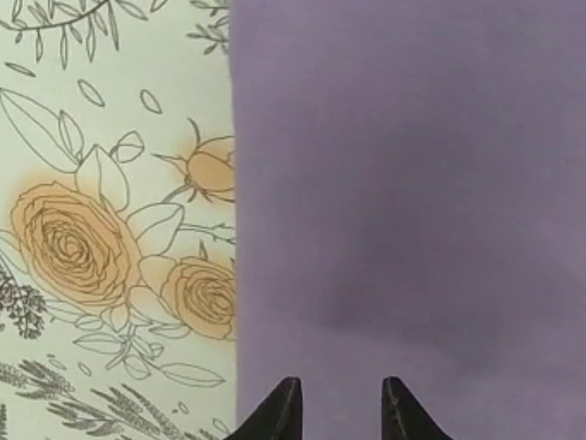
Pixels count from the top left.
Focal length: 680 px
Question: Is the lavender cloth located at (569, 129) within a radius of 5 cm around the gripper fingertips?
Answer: no

